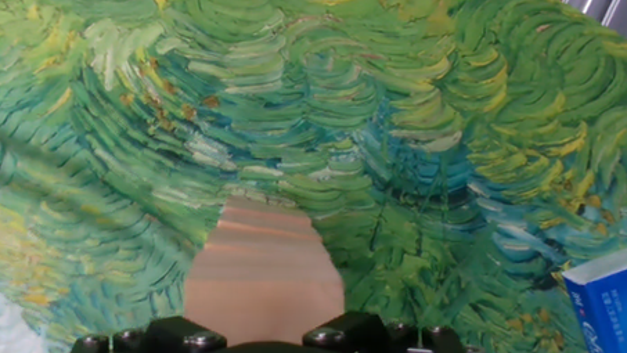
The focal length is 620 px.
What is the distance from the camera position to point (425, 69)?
53.7cm

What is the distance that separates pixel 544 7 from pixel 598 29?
5.0 centimetres

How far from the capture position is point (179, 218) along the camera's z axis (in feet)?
1.70

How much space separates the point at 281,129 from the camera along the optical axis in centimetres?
52.5

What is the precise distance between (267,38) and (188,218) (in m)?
0.17

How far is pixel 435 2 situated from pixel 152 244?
315mm

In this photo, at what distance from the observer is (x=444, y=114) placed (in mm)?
539

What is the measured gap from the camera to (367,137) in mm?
533

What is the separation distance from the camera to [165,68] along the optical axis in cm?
51.5

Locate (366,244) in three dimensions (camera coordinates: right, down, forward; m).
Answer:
(0.044, 0.057, 0.535)

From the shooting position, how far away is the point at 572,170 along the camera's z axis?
1.807 feet

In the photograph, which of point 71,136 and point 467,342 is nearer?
point 71,136

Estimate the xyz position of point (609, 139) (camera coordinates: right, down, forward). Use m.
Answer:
(0.253, -0.033, 0.553)

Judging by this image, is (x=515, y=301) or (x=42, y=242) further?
(x=515, y=301)

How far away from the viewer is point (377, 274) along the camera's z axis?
537 millimetres

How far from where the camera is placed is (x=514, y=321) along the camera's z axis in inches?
21.59

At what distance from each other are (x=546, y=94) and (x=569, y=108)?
0.077ft

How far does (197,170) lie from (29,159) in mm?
138

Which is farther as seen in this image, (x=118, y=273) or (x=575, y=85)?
(x=575, y=85)

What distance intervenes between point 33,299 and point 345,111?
30.2cm

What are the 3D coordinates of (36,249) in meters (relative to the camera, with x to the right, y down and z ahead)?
(-0.228, 0.061, 0.508)
